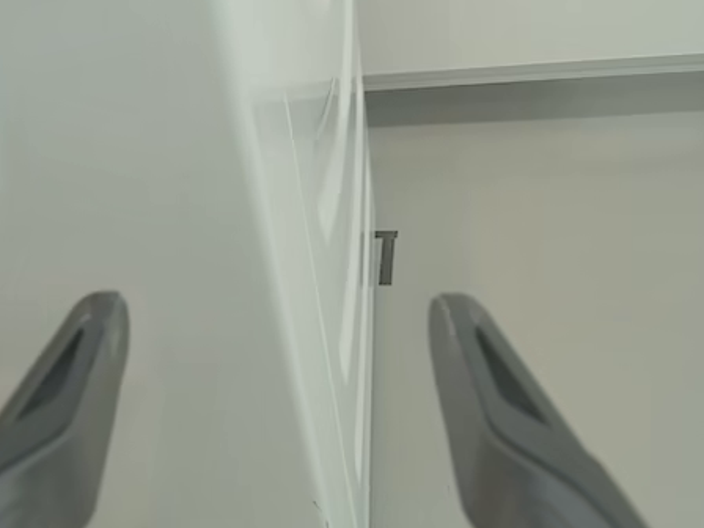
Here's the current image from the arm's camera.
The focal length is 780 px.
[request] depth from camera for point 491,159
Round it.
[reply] Point 491,159 sits about 87 centimeters away.
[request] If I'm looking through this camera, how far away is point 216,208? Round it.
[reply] 23 centimeters or so.
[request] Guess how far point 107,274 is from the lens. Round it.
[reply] About 24 centimeters.
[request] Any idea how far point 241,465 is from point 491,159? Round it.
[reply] Roughly 62 centimeters in a straight line.
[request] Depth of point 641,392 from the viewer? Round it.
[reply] Maybe 61 centimeters.
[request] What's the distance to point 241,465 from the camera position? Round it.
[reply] Close to 31 centimeters.
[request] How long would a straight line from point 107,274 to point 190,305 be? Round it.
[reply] About 3 centimeters apart.
